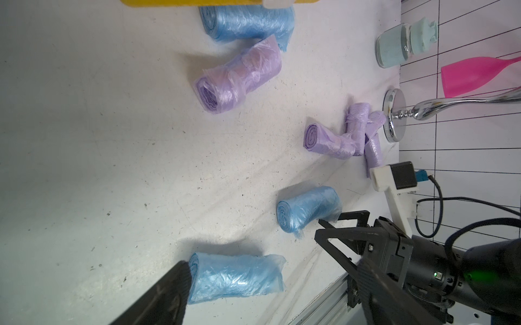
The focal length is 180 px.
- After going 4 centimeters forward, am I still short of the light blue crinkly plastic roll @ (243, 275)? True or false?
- true
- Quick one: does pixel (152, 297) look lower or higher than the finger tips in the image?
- lower
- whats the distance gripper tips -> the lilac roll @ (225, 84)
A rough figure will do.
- around 14 centimeters
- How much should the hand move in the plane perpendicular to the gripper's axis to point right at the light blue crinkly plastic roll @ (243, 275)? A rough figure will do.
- left: 3 centimeters, down: 9 centimeters
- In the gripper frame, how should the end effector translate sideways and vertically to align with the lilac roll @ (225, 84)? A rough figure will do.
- left: 4 centimeters, up: 7 centimeters
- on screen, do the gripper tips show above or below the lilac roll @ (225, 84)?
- below
